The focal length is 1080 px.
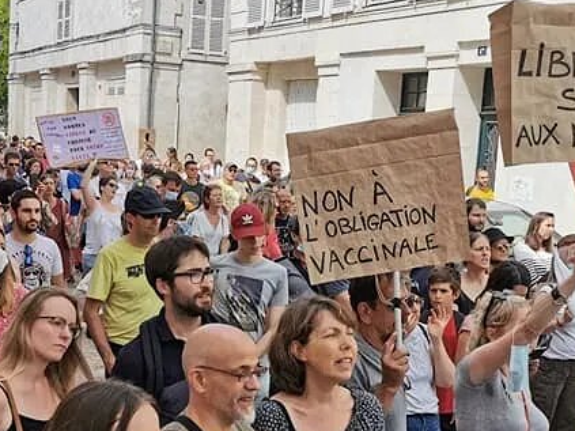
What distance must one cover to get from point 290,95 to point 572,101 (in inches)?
717

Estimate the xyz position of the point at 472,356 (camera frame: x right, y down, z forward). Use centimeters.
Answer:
(82, 63, 483)

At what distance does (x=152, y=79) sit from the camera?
29.2 m

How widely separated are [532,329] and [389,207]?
84cm

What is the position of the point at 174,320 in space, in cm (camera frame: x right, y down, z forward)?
(-50, 46, 472)

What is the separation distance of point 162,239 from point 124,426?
2543 millimetres

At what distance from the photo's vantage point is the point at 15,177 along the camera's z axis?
1385 cm

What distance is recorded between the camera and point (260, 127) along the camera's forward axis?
23.2 meters

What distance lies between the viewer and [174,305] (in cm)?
472

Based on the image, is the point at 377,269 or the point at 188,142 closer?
the point at 377,269

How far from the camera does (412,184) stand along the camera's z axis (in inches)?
177

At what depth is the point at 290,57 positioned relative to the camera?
21718 millimetres

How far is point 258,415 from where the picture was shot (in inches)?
135

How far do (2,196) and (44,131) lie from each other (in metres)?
1.24

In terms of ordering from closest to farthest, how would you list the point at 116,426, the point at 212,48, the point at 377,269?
the point at 116,426, the point at 377,269, the point at 212,48

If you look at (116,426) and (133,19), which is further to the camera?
(133,19)

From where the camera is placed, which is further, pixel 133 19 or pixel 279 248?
pixel 133 19

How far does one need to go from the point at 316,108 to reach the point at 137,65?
9415 mm

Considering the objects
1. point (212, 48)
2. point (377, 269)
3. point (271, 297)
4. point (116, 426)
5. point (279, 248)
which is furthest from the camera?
point (212, 48)

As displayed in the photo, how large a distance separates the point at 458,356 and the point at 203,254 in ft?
6.24

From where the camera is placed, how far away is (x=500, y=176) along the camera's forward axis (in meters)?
16.3

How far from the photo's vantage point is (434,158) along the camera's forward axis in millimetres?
4479

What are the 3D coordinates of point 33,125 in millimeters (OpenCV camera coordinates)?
(-9076, -3208, 38158)
